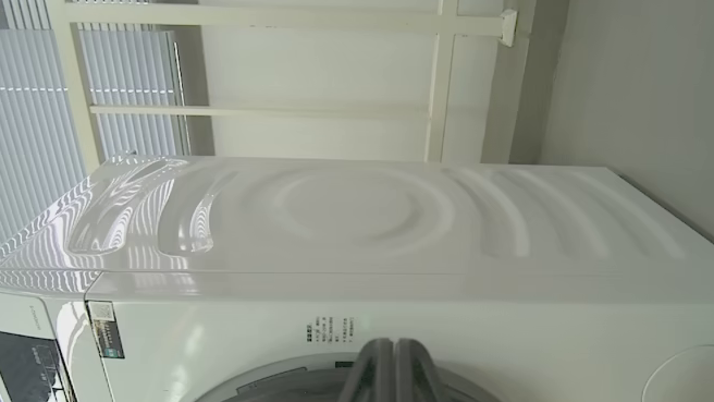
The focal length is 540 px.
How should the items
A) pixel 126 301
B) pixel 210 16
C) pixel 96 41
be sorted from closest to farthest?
pixel 126 301 → pixel 210 16 → pixel 96 41

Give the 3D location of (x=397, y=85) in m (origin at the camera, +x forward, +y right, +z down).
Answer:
(1.214, 0.092, -0.252)

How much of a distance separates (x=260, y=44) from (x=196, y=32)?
13.8 centimetres

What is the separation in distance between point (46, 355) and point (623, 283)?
0.56 metres

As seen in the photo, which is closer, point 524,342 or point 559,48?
point 524,342

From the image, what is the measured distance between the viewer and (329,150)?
1.27m

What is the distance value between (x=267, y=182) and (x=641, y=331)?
0.48 metres

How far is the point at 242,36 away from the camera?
1.18 metres

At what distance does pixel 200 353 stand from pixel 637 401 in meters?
0.45

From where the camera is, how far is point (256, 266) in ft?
1.72

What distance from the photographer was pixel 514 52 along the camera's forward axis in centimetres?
116.3

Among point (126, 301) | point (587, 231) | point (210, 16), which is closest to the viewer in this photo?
point (126, 301)

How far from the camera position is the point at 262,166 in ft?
2.51

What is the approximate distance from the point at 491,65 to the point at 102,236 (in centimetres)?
93.4

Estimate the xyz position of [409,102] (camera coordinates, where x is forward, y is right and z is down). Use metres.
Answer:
(1.227, 0.120, -0.217)

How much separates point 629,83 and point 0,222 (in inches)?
61.16

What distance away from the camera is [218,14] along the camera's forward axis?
1.09 meters

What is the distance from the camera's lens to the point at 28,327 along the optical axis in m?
0.49

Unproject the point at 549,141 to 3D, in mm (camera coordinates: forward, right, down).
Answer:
(1167, 420, -129)

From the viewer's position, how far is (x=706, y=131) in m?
0.66

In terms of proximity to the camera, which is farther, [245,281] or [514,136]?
[514,136]

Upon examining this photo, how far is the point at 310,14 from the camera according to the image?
112.1cm

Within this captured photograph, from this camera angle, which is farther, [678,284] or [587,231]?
[587,231]
